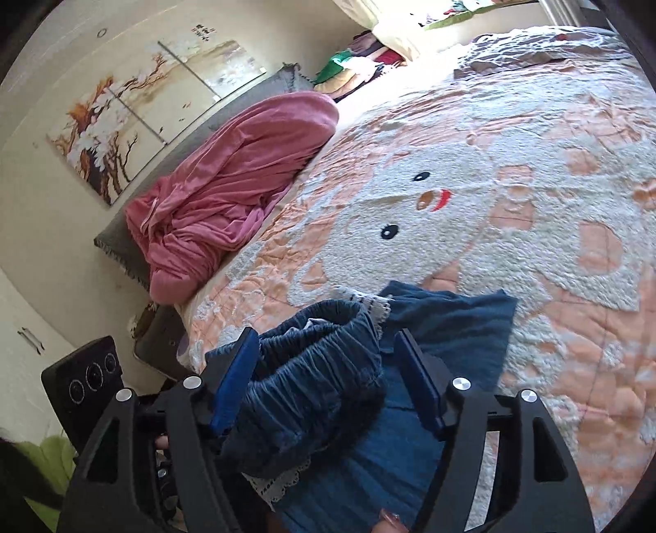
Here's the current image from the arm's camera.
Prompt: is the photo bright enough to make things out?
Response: yes, it's well lit and most things are easy to make out.

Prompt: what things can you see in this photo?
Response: there's a bed with a patterned cover, a blue garment with lace trim, a bundled pink cloth, pillows, a pile of folded fabrics, wall art and black gripper parts.

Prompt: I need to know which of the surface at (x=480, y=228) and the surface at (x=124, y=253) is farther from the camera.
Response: the surface at (x=124, y=253)

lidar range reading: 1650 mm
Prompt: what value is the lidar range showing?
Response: the lidar range reads 1650 mm.

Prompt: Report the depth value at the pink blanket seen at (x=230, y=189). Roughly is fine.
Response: approximately 0.78 meters

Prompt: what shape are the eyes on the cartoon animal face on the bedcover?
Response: they're small black ovals.

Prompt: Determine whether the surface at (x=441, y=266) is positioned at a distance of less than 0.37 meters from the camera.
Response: yes

